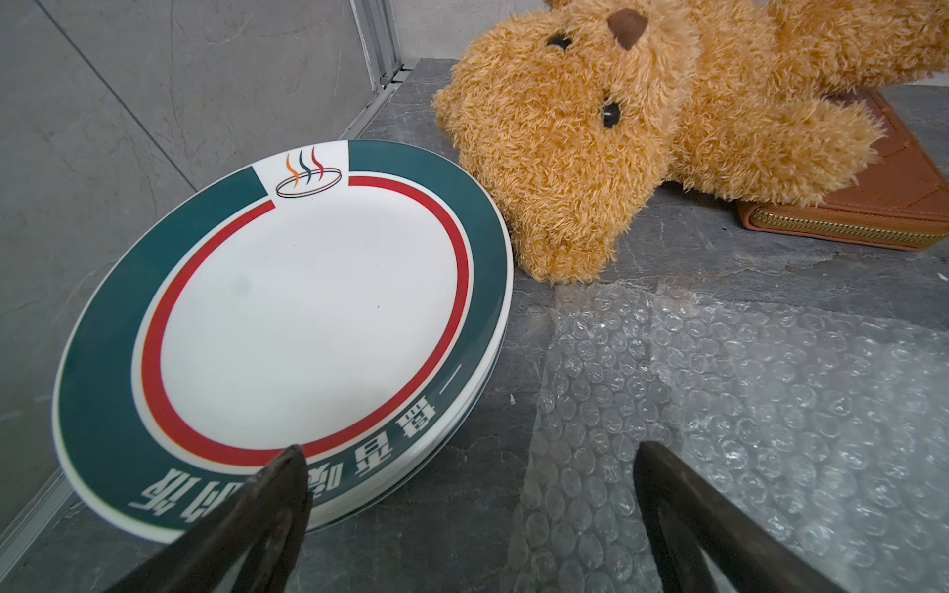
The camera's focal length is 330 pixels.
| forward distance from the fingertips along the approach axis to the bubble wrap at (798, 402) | 46 mm |
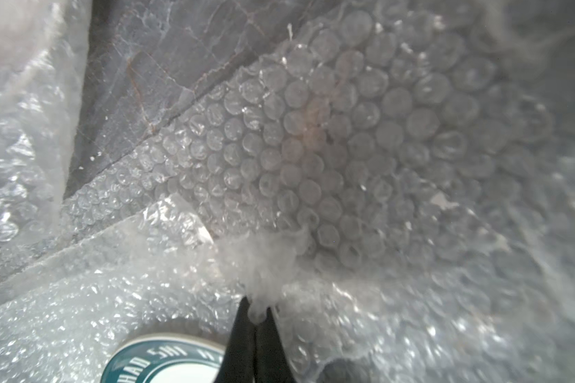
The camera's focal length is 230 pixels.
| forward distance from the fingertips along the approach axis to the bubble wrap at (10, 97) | 53 mm |
